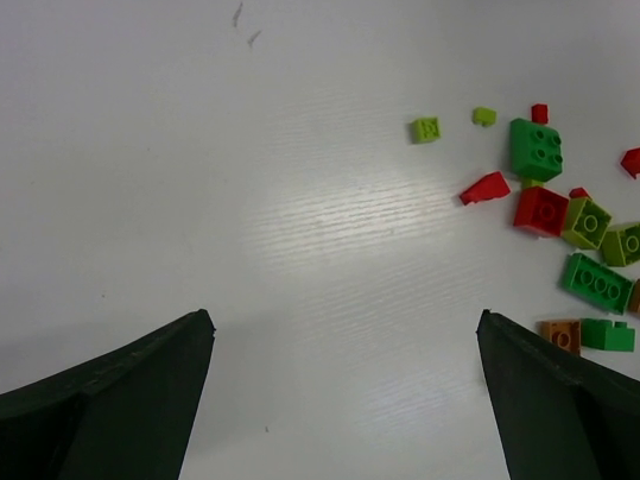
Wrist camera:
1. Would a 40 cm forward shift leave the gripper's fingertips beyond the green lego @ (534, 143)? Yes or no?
Yes
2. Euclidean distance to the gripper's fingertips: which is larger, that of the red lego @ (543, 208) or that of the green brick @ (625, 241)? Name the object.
The green brick
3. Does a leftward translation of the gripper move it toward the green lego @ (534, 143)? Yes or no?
No
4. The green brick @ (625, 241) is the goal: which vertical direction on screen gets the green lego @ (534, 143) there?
Down
